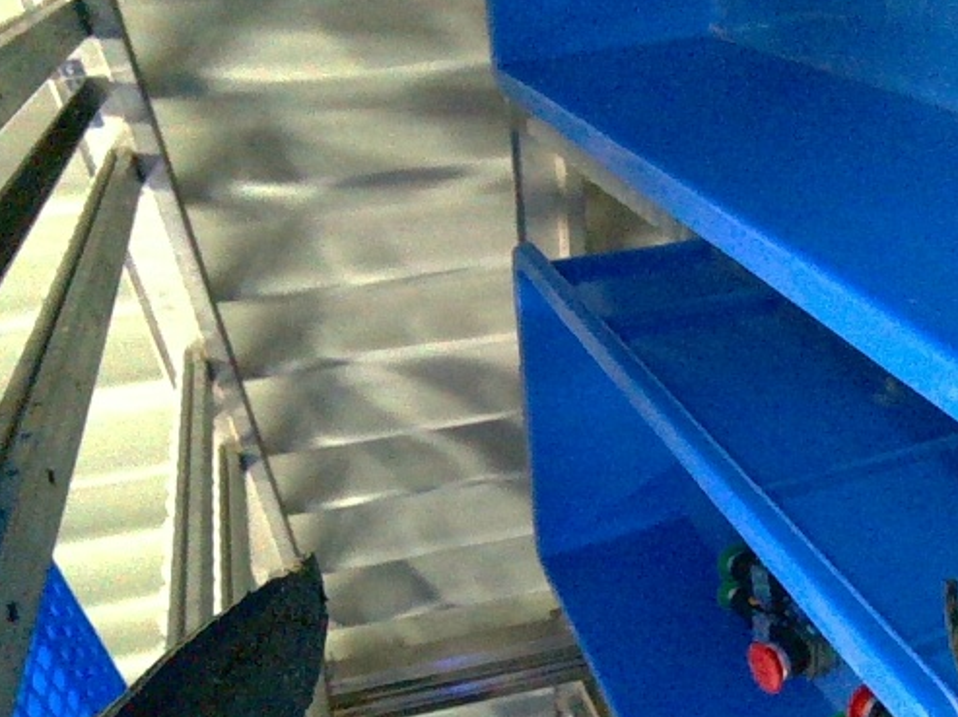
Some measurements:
**Question:** The smooth-fronted blue crate at (920,84): lateral and vertical shift needed to align the TCP?
**Answer:** right: 17.6 centimetres, up: 2.4 centimetres

**Question:** Distance from the jaw tips to the smooth-fronted blue crate at (920,84) along the approach axis?
**Answer:** about 37.1 centimetres

